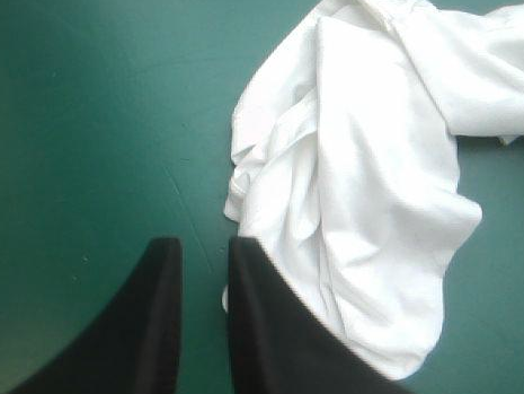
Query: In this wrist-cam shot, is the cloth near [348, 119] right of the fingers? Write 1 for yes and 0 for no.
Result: 1
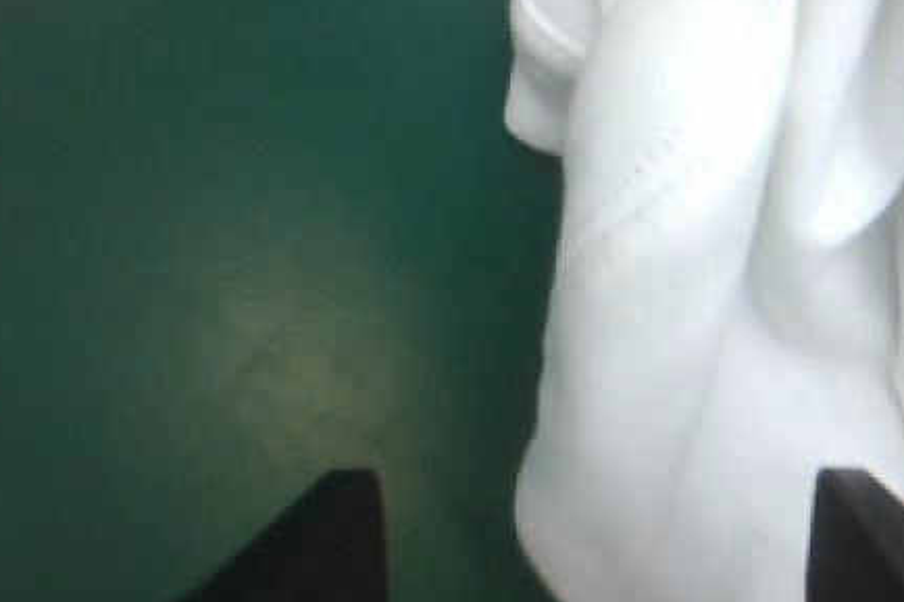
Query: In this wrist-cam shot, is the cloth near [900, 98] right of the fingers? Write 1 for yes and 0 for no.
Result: 1
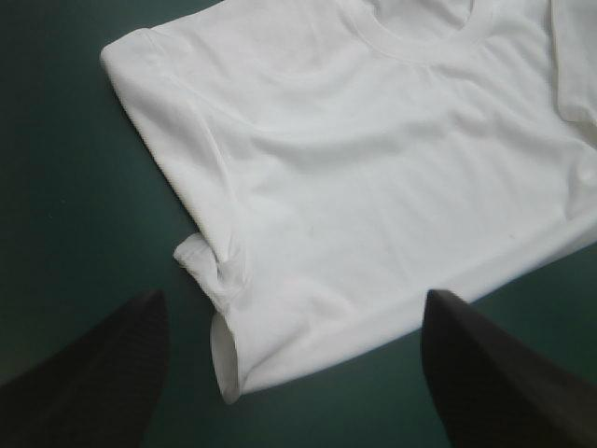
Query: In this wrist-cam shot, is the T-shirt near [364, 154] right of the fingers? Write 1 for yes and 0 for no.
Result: 1
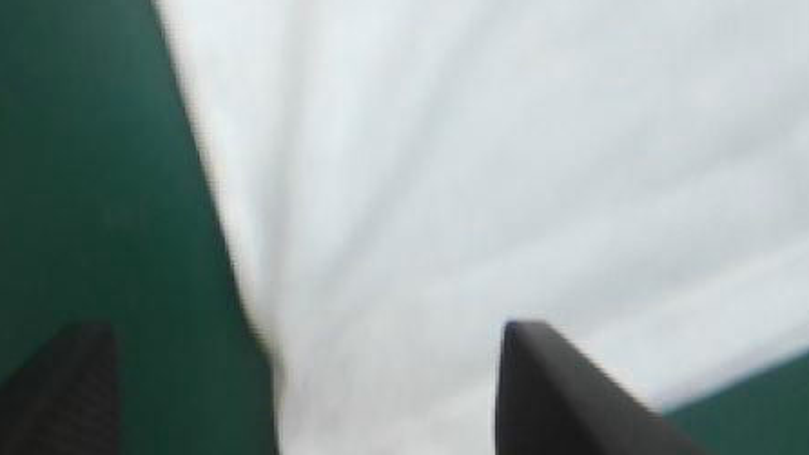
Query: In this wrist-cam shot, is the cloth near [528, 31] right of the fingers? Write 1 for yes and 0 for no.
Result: 1
